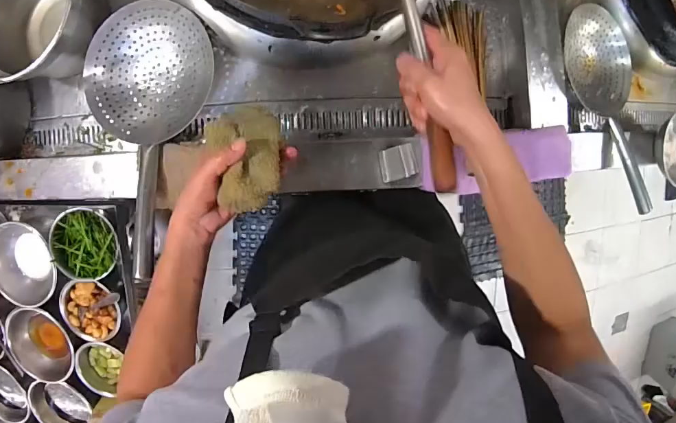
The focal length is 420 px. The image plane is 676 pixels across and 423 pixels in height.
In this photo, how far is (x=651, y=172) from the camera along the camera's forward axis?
153.0 cm

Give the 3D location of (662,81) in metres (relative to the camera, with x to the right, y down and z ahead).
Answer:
(0.827, -0.287, 0.788)

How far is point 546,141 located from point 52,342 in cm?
97.8

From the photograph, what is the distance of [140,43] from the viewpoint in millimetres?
616

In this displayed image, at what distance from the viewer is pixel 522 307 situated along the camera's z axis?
418 millimetres

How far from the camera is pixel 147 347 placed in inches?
16.65

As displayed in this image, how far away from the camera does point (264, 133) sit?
1.687 feet

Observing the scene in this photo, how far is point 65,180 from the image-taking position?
61.0 centimetres

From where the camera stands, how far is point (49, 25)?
1.955 ft

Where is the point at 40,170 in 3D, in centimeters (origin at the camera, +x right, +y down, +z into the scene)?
(-51.8, -5.9, 60.3)

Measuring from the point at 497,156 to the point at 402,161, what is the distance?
0.25 m

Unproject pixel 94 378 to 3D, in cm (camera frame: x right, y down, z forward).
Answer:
(-45.7, 33.9, 67.1)

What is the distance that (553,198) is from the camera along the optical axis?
4.880 feet

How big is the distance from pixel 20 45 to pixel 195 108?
39.1 cm

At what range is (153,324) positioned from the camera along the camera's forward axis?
434mm
